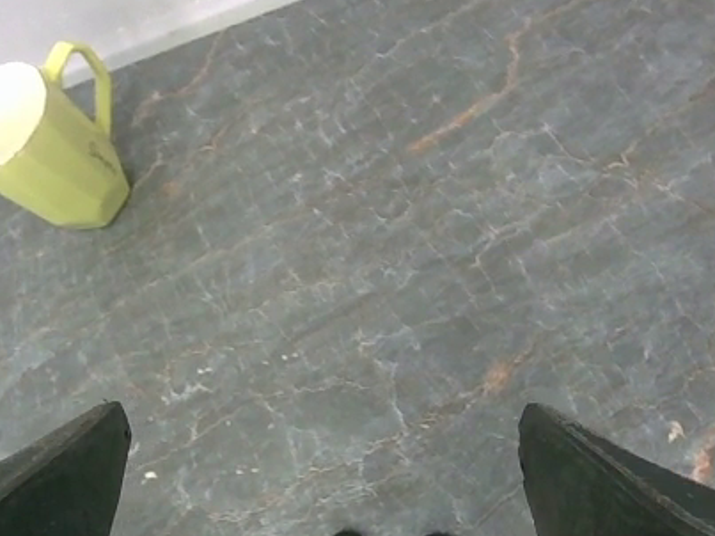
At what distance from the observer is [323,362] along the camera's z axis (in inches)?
17.12

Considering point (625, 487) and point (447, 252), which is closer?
point (625, 487)

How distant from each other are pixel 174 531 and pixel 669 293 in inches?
12.84

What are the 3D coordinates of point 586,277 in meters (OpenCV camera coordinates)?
(0.133, 0.006, 0.408)

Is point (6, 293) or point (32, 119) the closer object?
point (32, 119)

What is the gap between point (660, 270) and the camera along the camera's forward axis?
1.305ft

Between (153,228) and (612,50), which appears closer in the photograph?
(612,50)

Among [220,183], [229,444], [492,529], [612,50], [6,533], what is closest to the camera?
[6,533]

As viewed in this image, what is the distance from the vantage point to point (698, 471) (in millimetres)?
351

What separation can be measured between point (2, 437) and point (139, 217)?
0.190m

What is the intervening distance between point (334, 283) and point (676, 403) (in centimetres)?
21.3

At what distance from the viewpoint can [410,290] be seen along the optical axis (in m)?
0.438

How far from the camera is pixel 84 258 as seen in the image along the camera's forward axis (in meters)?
0.526

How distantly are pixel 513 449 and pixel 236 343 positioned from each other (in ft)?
0.627

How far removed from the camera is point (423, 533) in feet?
1.235

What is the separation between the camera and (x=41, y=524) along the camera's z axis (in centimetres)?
9.9

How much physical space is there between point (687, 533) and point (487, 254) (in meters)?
0.357

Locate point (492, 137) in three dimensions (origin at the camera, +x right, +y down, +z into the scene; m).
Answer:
(0.088, -0.084, 0.464)

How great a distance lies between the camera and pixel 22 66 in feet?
1.495

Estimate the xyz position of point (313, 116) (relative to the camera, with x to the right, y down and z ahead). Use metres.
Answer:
(-0.033, -0.109, 0.515)

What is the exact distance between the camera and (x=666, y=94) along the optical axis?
44.0 centimetres

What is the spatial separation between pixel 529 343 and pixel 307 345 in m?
0.137

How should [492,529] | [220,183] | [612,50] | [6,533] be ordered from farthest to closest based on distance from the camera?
[220,183]
[612,50]
[492,529]
[6,533]
